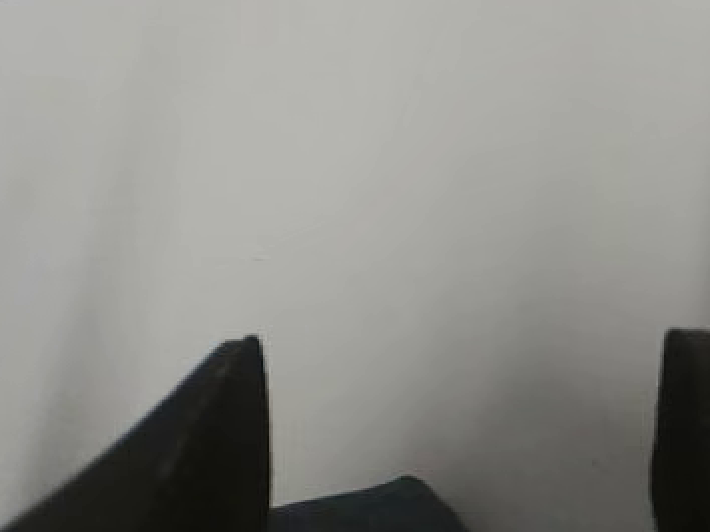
The point at (212,531) is how far from the camera? -> 10.0cm
Is it the point at (707,499) or the point at (294,453) that's farther from the camera? -> the point at (294,453)
How far is the point at (294,453) located from the point at (230,379)? -> 20.1cm
Does the point at (230,379) lie farther from the camera than the point at (487,465)? -> no
Is the point at (150,483) less than 4cm out from the lens? -> no
What is the true 3D distance from the point at (379,409) to the point at (212,531)? -> 18.2cm
camera to the point at (379,409) distance pls -> 28.1cm
